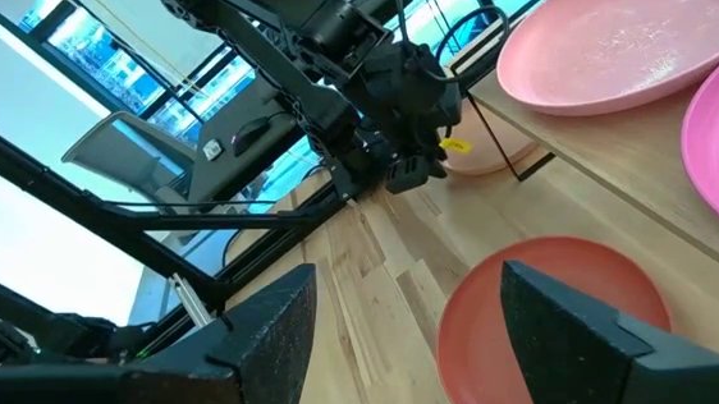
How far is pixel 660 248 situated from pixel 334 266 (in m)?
0.42

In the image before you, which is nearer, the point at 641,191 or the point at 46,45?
the point at 641,191

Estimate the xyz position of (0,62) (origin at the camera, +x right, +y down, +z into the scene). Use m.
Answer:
(-2.360, -0.920, 2.770)

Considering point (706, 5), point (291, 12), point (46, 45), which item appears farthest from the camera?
point (46, 45)

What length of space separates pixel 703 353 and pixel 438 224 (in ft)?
1.64

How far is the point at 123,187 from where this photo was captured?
2.04 m

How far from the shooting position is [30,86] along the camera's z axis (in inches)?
112.47

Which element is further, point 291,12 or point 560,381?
point 291,12

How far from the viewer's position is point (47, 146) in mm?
2879

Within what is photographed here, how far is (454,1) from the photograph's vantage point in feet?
9.46

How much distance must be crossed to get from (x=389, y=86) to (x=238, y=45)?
0.26 metres

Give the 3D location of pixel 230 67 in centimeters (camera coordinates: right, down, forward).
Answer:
(-91.8, -96.5, 299.0)

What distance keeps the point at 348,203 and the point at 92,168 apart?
1593 millimetres

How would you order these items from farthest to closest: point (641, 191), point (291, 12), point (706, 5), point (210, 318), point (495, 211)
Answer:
point (210, 318) > point (495, 211) > point (291, 12) > point (706, 5) > point (641, 191)

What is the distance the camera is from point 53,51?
9.772 feet

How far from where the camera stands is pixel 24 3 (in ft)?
9.10

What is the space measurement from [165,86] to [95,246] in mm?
1279

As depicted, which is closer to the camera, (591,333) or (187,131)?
(591,333)

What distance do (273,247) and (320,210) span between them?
114 mm

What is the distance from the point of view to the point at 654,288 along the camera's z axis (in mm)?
317

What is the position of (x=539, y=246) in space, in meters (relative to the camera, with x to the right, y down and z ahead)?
(0.179, 0.044, 0.407)

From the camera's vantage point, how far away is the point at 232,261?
80.1 cm

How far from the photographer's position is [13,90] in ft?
9.16
